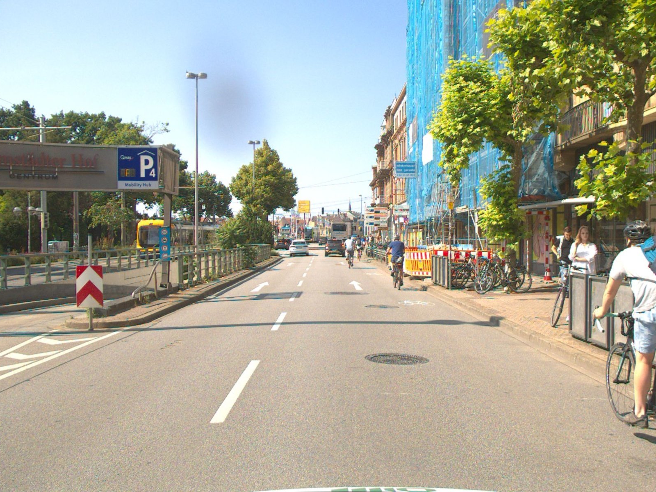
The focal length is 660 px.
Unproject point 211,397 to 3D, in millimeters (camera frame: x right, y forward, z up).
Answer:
(-1177, 6732, -1461)

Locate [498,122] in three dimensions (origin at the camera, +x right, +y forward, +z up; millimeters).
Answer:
(4633, 17828, 3197)

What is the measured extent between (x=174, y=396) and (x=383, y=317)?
7.37 meters

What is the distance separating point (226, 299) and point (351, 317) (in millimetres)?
6527

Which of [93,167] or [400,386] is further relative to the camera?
[93,167]

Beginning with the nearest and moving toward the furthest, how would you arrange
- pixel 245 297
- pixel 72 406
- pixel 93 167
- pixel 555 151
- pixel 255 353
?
1. pixel 72 406
2. pixel 255 353
3. pixel 93 167
4. pixel 245 297
5. pixel 555 151

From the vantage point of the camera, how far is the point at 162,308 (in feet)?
50.3

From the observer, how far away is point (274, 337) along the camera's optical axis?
10733 millimetres

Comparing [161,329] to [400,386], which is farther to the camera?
[161,329]

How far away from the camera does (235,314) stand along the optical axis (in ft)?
47.7

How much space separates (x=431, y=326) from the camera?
39.9 ft

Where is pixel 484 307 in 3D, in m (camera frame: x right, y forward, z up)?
(3.48, 14.70, -1.31)

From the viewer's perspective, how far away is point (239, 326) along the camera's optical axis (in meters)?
12.3

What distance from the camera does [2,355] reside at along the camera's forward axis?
975cm

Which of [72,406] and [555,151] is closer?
[72,406]

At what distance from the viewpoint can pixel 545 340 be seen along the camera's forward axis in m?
10.2

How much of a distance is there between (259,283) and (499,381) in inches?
708

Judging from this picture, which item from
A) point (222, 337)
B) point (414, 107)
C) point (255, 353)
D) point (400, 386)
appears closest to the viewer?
point (400, 386)

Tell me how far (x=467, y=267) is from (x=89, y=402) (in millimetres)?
15557

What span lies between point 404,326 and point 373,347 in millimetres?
2675

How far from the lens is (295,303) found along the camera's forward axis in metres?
16.6

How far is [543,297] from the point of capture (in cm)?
1624

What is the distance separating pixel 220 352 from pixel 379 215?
177ft
